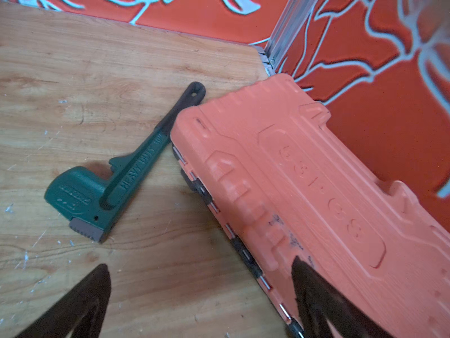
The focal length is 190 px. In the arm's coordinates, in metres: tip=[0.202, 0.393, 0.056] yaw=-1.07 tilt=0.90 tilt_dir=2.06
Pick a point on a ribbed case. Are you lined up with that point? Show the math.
Ribbed case: at (317, 190)
Spot straight below the gripper: (354, 155)
Error right in the image ≈ -0.001 m
Error up in the image ≈ -0.011 m
Image right, in the arm's axes = (cos(yaw), sin(yaw)) = (cos(-1.07), sin(-1.07)) = (0.480, -0.877)
Image up, in the arm's axes = (-sin(yaw), cos(yaw)) = (0.877, 0.480)
Move = error right × image right + error up × image up = -0.001 × (0.480, -0.877) + (-0.011) × (0.877, 0.480) = (-0.010, -0.004) m
New position = tip + move = (0.202, 0.393) + (-0.010, -0.004) = (0.192, 0.389) m
Length of the move = √((-0.010)² + (-0.004)²) = 0.011 m
Lined up (within 0.02 m)? 0.011 < 0.02, so yes
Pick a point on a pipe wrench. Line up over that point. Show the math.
Pipe wrench: at (101, 187)
Spot straight below the gripper: (354, 155)
Error right in the image ≈ -0.114 m
Error up in the image ≈ -0.002 m
Image right, in the arm's axes = (cos(yaw), sin(yaw)) = (cos(-1.07), sin(-1.07)) = (0.480, -0.877)
Image up, in the arm's axes = (-sin(yaw), cos(yaw)) = (0.877, 0.480)
Move = error right × image right + error up × image up = -0.114 × (0.480, -0.877) + (-0.002) × (0.877, 0.480) = (-0.056, 0.099) m
New position = tip + move = (0.202, 0.393) + (-0.056, 0.099) = (0.146, 0.492) m
Length of the move = √((-0.056)² + 0.099²) = 0.114 m
Lined up before moving (within 0.02 m)? 0.114 ≥ 0.02, so no
